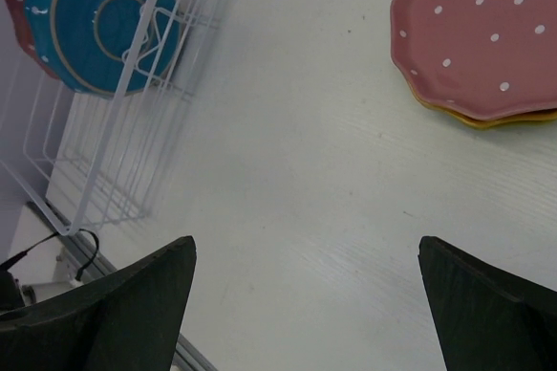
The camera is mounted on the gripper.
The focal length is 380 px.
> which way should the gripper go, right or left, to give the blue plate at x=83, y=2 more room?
right
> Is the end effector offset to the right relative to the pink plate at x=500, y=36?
No.
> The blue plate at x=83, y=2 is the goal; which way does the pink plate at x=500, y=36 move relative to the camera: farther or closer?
farther
